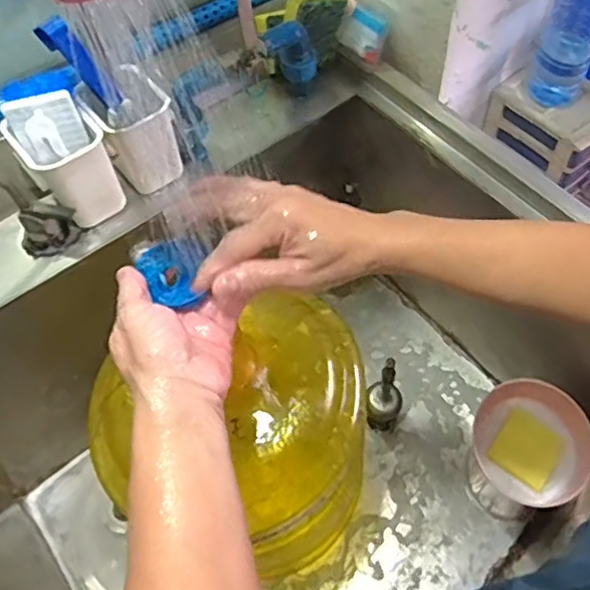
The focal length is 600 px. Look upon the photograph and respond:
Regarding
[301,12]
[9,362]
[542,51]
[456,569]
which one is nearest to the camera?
[301,12]

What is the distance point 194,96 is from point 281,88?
0.528 ft

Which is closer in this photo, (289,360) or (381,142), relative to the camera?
(289,360)

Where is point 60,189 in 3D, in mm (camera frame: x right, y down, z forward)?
(-229, -110, 633)

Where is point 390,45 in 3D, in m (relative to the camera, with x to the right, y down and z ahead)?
(0.127, -0.334, 0.750)

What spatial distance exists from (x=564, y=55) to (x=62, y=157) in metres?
0.659

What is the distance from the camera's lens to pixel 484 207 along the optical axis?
786 mm

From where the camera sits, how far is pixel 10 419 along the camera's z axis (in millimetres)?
994

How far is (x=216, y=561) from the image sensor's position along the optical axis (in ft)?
1.162

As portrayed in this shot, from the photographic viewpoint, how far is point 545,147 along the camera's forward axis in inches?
33.35

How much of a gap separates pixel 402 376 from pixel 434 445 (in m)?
0.120

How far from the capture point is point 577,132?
2.572 feet

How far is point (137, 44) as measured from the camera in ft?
1.984

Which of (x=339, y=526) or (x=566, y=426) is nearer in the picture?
(x=566, y=426)

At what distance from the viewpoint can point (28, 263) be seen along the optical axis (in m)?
0.676

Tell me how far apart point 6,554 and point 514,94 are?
3.146 feet

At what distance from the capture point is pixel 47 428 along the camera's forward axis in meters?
0.990

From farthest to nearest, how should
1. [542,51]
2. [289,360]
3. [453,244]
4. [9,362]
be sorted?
[9,362], [542,51], [289,360], [453,244]

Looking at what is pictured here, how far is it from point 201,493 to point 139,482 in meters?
0.034

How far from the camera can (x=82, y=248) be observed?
679 millimetres

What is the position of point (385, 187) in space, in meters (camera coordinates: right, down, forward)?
(0.136, -0.161, 0.865)

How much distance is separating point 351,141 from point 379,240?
46.7 centimetres
